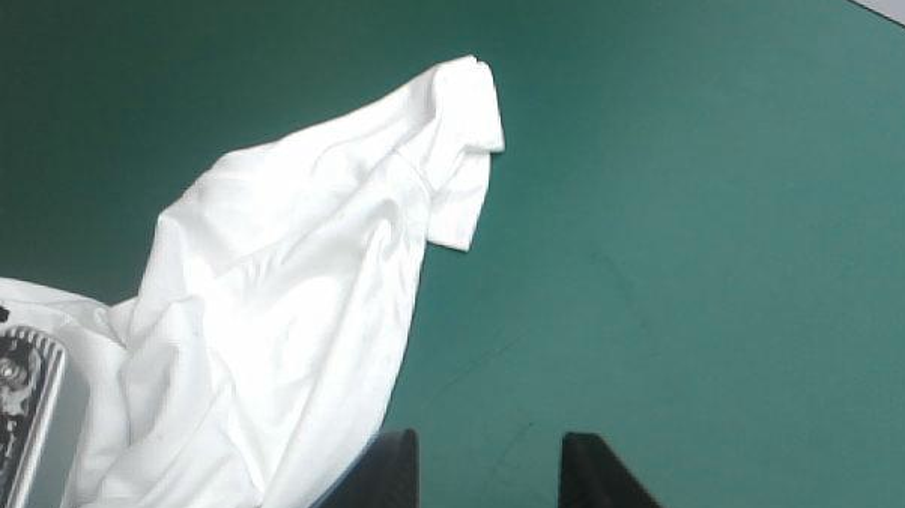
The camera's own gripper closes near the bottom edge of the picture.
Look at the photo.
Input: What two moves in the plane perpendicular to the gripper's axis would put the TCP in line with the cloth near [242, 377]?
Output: 12.3 centimeters left, 10.4 centimeters down
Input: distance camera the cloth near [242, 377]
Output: 38.2 centimeters
